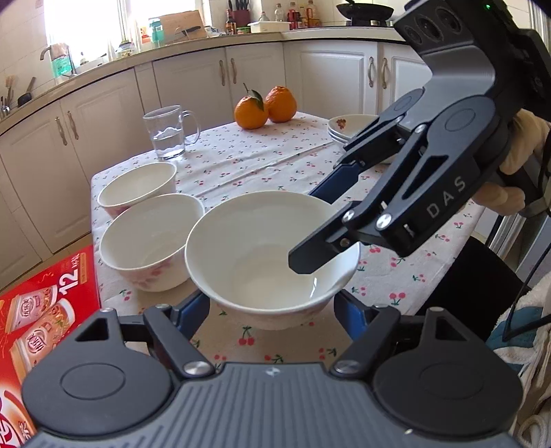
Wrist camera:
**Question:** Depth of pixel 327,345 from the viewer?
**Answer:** Roughly 6.8 inches.

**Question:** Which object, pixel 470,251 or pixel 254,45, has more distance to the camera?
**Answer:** That would be pixel 254,45.

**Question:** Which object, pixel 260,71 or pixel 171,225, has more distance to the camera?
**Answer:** Farther: pixel 260,71

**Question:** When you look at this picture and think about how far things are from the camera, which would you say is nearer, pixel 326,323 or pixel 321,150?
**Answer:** Pixel 326,323 is the nearer one.

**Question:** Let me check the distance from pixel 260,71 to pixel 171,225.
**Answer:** Looks like 52.3 inches.

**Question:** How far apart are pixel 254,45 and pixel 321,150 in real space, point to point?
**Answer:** The distance is about 43.7 inches.

